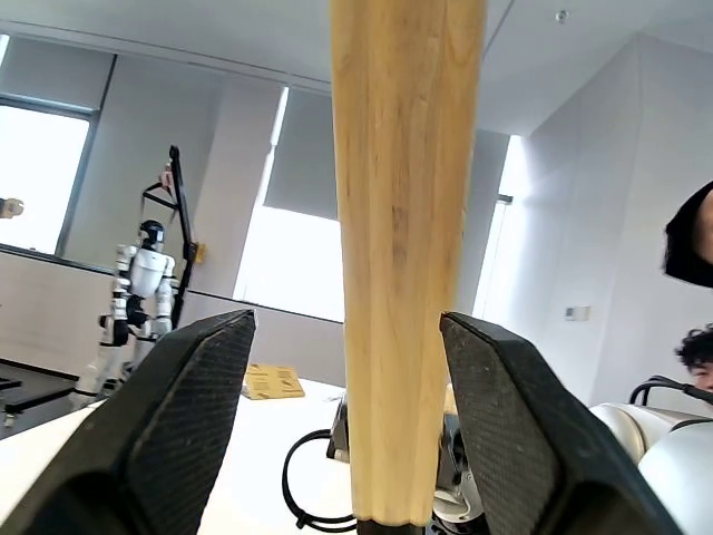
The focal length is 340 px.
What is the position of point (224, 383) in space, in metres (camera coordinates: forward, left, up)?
(0.080, 0.031, -0.022)

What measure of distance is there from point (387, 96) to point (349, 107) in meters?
0.01

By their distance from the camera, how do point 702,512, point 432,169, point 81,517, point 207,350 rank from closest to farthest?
point 81,517 < point 207,350 < point 432,169 < point 702,512

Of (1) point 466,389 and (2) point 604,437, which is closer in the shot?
(2) point 604,437

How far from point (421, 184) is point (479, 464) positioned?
81 millimetres

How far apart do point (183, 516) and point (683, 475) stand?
23.3 centimetres

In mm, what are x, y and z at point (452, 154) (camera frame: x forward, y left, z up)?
(110, -31, 45)

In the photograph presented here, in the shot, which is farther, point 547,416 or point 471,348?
point 471,348

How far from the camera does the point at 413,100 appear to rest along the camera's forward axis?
0.331 ft

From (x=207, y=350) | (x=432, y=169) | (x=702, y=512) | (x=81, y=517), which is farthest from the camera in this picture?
(x=702, y=512)

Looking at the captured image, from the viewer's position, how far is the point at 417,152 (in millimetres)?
107

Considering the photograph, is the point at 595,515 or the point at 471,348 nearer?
the point at 595,515

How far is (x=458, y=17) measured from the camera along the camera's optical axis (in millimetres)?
99

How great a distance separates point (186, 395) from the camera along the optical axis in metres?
0.06

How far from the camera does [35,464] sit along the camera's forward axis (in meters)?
0.51

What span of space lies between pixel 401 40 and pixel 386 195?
1.68 inches

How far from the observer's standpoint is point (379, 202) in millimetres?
112

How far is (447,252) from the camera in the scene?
11.6 centimetres

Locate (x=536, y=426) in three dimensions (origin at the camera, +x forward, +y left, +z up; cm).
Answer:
(5.5, -2.9, -2.2)

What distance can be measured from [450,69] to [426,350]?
92mm

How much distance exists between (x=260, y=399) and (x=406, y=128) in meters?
0.98

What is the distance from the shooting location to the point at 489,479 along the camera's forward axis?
7.0 centimetres

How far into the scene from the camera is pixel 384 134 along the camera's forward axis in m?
0.10
